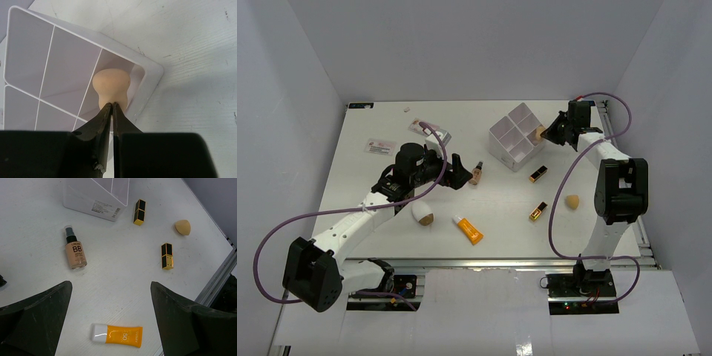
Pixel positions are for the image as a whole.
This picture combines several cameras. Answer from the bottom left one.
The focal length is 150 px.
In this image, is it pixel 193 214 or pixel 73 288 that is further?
pixel 193 214

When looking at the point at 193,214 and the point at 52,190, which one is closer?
the point at 52,190

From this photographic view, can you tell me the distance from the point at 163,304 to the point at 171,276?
1.098 feet

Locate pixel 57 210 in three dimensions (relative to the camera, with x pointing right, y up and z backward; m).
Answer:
(-0.141, 0.139, -0.348)

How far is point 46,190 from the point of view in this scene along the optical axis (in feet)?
1.153

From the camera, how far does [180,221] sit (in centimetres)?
46.6

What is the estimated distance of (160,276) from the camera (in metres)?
0.409

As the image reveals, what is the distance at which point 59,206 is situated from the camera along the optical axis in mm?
353

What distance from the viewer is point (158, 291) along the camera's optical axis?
0.410ft

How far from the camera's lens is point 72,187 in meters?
0.292

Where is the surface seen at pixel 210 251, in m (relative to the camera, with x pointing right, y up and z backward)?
(0.338, 0.061, -0.516)

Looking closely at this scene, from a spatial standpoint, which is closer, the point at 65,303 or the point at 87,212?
the point at 65,303

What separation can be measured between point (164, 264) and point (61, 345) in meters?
0.318

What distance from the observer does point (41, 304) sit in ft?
0.302

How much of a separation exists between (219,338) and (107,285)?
0.297m

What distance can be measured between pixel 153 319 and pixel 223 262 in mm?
371

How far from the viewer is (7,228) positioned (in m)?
0.299

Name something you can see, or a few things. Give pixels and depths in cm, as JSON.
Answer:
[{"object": "bottle", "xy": [75, 252], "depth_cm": 30.3}, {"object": "orange tube", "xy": [117, 335], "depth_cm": 30.5}]
